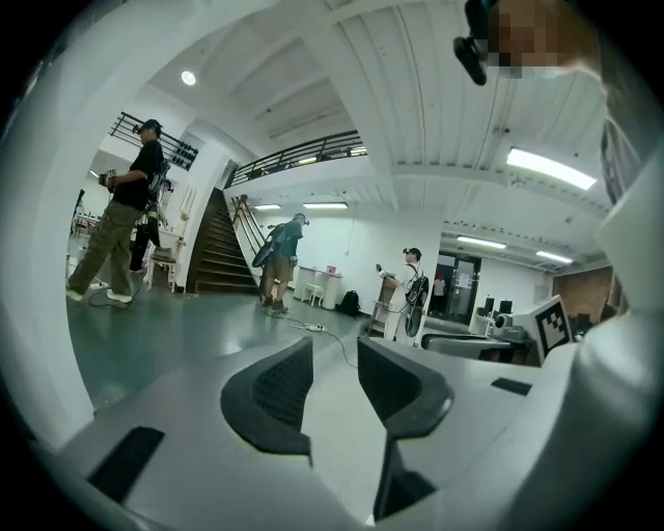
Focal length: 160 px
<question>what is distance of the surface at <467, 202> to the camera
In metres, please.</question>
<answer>Approx. 2.310 metres.</answer>
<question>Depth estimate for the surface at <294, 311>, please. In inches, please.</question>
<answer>Approx. 96.2 inches.</answer>
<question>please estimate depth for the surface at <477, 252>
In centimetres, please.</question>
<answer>Approx. 394.1 centimetres.</answer>
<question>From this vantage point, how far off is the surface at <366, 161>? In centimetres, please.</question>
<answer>Approx. 225.0 centimetres.</answer>
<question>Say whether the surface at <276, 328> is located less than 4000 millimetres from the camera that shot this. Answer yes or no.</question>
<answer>Yes.</answer>
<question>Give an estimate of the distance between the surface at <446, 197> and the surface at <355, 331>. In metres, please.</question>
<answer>Approx. 2.884 metres.</answer>
